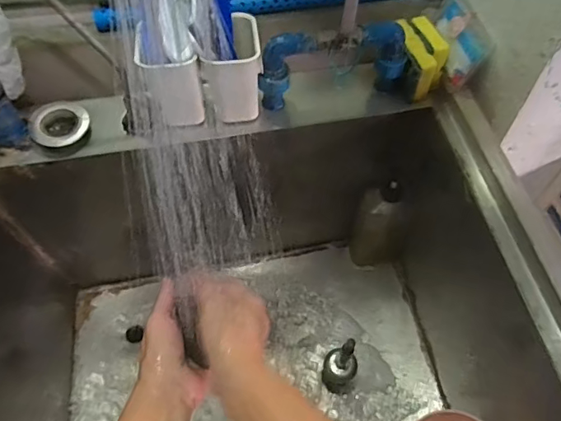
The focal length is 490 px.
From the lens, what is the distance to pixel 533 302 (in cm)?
52.3

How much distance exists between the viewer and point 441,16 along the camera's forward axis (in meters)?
0.671

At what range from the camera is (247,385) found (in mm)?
389

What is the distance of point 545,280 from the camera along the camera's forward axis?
1.733 feet

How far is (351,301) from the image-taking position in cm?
95.2

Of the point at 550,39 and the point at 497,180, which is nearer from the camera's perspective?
the point at 550,39

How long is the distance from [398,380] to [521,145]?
1.520 feet

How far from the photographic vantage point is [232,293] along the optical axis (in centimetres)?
46.1

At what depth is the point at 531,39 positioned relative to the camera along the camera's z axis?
1.768ft

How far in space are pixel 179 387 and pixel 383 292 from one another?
0.593m

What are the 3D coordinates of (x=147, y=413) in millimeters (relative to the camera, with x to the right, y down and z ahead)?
(-105, 163, 412)

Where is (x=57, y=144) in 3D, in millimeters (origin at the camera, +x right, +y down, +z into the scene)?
(-282, -85, 646)

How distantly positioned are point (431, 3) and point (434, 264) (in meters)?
0.474

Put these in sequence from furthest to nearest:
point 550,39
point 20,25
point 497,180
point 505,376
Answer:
point 505,376
point 20,25
point 497,180
point 550,39

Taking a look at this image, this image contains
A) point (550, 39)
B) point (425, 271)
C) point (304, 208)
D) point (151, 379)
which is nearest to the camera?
point (151, 379)

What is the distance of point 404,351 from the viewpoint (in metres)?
0.882

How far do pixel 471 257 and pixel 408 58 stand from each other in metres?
0.407

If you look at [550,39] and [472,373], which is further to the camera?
[472,373]

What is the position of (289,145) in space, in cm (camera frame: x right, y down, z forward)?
(2.0, -13.1, 97.8)

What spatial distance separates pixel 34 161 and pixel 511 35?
0.616m

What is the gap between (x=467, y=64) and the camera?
2.073ft

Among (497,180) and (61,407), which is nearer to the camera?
(497,180)

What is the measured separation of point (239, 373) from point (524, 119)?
1.575 ft
